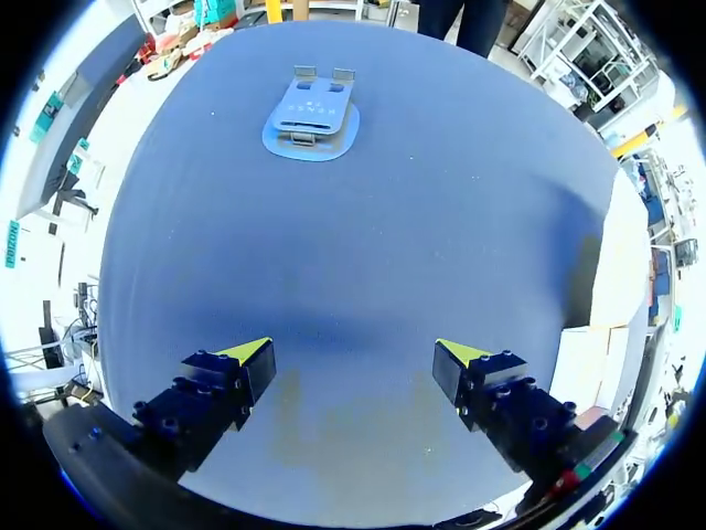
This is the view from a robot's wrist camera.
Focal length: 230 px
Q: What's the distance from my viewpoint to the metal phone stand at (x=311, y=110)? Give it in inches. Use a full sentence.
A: Looking through the camera, the metal phone stand at (x=311, y=110) is about 6.4 inches away.
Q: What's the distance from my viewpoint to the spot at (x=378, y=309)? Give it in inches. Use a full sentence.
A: Looking through the camera, the spot at (x=378, y=309) is about 6.3 inches away.
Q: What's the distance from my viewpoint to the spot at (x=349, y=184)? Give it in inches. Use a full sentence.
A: Looking through the camera, the spot at (x=349, y=184) is about 6.8 inches away.
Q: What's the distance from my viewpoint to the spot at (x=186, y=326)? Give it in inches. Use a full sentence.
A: Looking through the camera, the spot at (x=186, y=326) is about 5.6 inches away.
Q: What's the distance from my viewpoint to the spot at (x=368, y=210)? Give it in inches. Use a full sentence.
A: Looking through the camera, the spot at (x=368, y=210) is about 6.7 inches away.
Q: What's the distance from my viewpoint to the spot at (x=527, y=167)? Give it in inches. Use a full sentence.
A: Looking through the camera, the spot at (x=527, y=167) is about 7.9 inches away.
